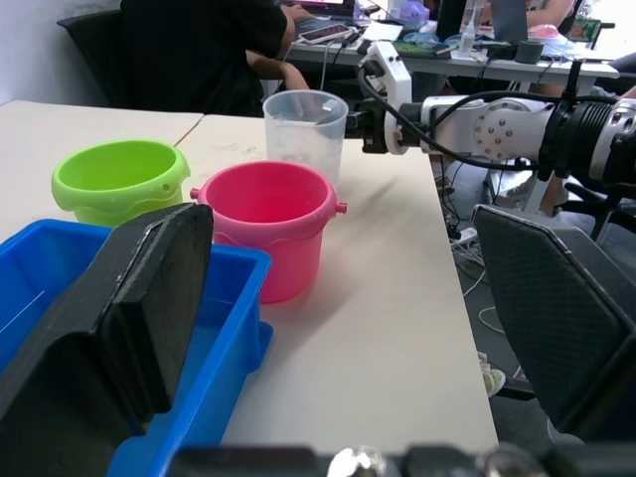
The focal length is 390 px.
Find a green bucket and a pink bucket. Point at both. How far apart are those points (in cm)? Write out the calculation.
Green bucket: at (153, 168), depth ≈ 40.5 cm
Pink bucket: at (272, 206), depth ≈ 37.8 cm
Offset across the image ≈ 13.4 cm
Depth offset = 40.5 - 37.8 = 2.7 cm
Straight-line distance = √(offset across the image² + depth offset²) = √(13.4² + 2.7²) = 13.7 cm
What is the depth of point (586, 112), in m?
0.33
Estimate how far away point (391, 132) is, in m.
0.44
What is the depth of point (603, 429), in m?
0.06
